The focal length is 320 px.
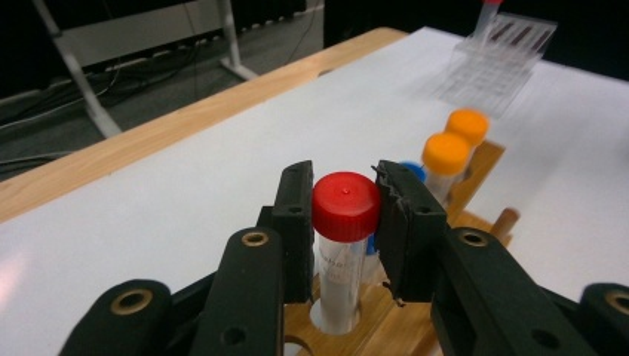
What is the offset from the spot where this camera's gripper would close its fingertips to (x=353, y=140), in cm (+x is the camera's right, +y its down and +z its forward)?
(3.5, -5.1, 25.3)

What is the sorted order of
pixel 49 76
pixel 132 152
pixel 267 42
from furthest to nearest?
pixel 267 42 → pixel 49 76 → pixel 132 152

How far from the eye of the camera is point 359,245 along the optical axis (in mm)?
93

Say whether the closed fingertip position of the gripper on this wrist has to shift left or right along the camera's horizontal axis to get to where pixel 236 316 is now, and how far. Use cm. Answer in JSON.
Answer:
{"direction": "left", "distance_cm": 2.2}

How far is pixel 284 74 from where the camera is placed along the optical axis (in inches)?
20.81

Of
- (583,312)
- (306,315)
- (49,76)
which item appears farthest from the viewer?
(49,76)

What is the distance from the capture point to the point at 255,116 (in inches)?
15.89

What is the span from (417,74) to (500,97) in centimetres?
12.8

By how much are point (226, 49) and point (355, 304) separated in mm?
2257

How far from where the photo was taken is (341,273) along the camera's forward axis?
0.097m

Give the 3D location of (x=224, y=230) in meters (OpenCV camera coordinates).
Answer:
(-0.076, 0.044, 0.274)

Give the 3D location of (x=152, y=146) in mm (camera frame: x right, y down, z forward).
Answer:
(-198, -40, 392)

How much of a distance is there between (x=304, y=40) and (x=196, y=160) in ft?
6.908

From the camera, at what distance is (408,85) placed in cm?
46.1

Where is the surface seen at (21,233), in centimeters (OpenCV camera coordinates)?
(-24.8, 4.7, 27.1)

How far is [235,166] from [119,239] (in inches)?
4.82

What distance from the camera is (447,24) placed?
3.443 ft

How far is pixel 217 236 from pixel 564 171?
348mm

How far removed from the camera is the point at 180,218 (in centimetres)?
28.4

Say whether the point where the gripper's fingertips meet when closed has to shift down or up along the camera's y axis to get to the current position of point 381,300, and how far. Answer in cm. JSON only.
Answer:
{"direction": "down", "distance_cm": 4.6}

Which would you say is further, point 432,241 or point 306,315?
point 306,315

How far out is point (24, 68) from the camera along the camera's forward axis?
160.9 centimetres

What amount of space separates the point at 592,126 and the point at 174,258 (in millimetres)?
482

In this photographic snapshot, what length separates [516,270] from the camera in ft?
0.200

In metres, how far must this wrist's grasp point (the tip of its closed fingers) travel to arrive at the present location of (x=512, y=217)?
0.137

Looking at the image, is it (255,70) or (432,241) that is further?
(255,70)

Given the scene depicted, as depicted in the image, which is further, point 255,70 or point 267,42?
point 267,42
